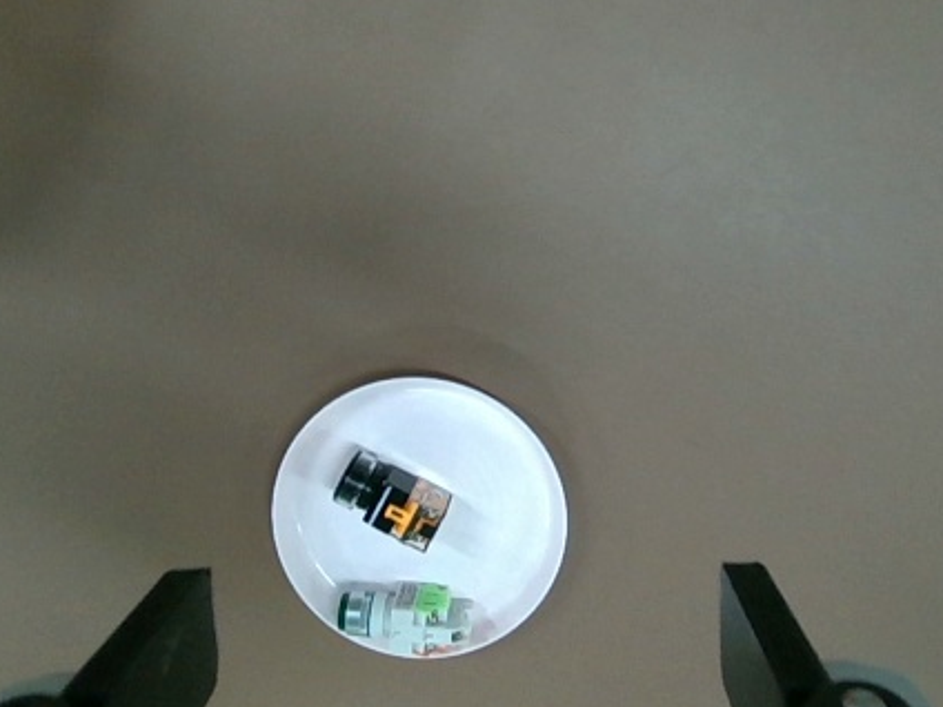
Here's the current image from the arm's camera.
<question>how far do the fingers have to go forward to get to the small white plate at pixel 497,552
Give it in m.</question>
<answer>The small white plate at pixel 497,552: 0.365m.</answer>
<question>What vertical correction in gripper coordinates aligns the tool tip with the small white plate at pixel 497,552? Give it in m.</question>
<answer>It's 0.164m down.</answer>
